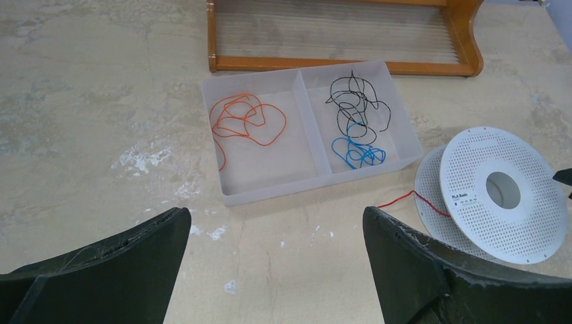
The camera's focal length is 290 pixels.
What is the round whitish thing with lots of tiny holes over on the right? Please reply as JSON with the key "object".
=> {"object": "spool"}
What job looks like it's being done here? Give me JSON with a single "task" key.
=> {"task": "sorting or putting away coloured strands of string or wire"}
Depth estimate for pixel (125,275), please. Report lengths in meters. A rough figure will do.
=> 0.09 metres
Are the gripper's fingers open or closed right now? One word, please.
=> Open
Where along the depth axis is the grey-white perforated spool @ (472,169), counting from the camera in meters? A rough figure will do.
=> 0.41 metres
